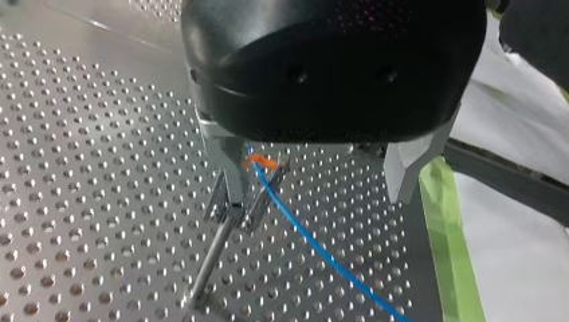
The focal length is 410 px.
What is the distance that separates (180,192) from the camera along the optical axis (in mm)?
370

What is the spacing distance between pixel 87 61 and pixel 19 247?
0.22m

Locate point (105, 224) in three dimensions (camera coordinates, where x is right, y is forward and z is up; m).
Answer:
(-0.146, 0.326, -0.041)

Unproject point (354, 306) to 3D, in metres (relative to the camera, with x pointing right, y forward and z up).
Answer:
(0.058, 0.359, -0.117)

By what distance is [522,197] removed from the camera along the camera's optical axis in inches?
22.30

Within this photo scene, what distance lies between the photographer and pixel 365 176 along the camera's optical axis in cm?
47.5

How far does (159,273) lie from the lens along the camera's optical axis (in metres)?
0.32

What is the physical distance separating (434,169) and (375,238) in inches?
6.34

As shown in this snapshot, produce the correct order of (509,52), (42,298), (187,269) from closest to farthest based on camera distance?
(42,298), (187,269), (509,52)

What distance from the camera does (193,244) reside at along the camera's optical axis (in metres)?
0.34

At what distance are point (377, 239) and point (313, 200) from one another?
0.08 metres

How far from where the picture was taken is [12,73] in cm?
38.7

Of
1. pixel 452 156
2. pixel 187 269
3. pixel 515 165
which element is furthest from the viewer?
pixel 515 165

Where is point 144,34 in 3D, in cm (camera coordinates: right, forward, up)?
(-17.5, 49.4, 16.9)

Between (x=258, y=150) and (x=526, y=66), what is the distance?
31.82 inches

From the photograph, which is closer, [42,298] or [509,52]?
[42,298]

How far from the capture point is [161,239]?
338 millimetres

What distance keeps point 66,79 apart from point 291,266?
28.7cm

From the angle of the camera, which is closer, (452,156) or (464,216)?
(464,216)

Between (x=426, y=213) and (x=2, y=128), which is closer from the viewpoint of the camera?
(x=2, y=128)

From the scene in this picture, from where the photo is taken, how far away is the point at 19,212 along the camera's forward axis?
308 mm

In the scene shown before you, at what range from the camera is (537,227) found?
537mm

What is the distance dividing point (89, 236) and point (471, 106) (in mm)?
613
